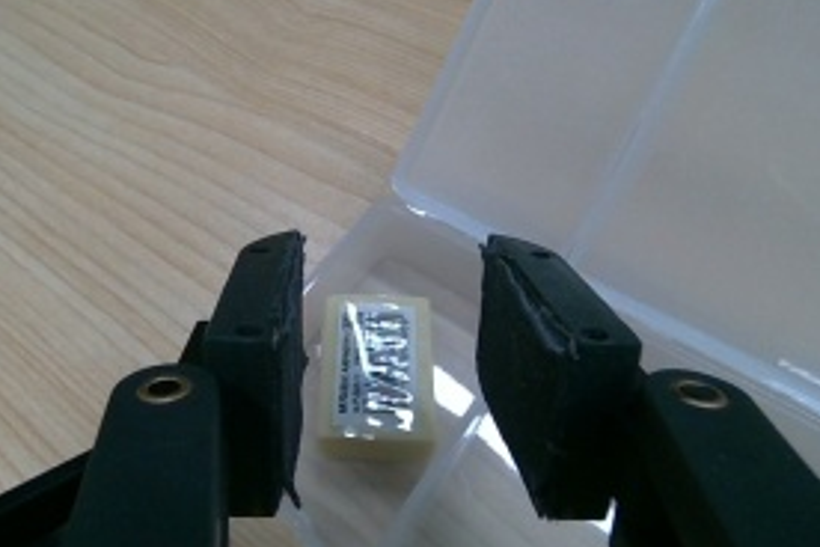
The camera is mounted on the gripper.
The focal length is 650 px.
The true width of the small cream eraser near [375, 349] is 2 centimeters.
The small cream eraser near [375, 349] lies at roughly 13 centimeters from the camera.
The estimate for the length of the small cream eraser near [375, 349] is 3 centimeters.
